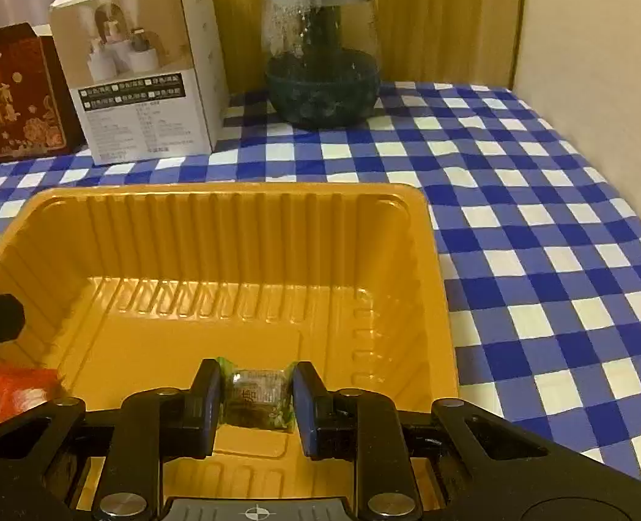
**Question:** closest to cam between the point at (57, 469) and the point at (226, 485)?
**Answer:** The point at (57, 469).

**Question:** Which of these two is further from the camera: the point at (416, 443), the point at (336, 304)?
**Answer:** The point at (336, 304).

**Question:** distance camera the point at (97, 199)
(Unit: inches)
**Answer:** 11.2 in.

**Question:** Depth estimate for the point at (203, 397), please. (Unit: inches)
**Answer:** 3.9 in.

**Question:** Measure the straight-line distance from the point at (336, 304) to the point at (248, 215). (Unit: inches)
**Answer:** 3.1 in.

